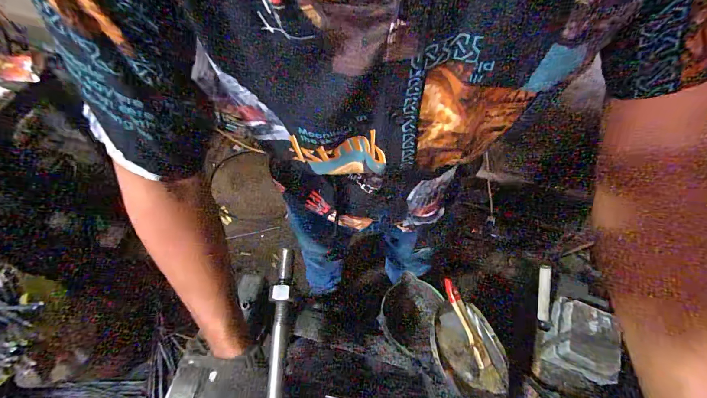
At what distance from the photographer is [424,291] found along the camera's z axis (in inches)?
24.69

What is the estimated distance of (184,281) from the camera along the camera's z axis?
0.37 metres

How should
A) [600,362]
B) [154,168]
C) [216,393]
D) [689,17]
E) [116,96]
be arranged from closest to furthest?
1. [689,17]
2. [116,96]
3. [154,168]
4. [216,393]
5. [600,362]

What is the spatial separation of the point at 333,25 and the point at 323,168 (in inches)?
6.95

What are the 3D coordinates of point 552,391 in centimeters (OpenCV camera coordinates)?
(36.5, 35.2, 61.5)

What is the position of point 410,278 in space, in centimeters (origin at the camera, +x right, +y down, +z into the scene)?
(10.9, 15.2, 63.9)

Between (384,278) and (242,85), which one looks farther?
(384,278)

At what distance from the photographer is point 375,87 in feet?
0.82

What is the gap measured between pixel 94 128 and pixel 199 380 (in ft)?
1.32

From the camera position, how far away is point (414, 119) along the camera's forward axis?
26.8 cm

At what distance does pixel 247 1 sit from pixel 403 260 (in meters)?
0.52

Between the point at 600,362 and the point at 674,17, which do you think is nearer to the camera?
the point at 674,17

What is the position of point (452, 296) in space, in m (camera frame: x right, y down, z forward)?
(0.167, 0.165, 0.571)

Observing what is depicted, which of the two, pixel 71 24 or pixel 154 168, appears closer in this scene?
pixel 71 24

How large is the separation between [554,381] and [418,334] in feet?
0.89

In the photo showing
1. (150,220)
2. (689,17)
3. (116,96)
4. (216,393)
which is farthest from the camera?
(216,393)

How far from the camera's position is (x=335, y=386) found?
595mm

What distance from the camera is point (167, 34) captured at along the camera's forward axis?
0.733 feet

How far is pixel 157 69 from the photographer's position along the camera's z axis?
237 millimetres

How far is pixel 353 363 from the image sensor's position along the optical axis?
610mm

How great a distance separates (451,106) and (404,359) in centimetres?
49.3

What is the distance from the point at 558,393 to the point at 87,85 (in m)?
0.80

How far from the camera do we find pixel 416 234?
61.1 cm
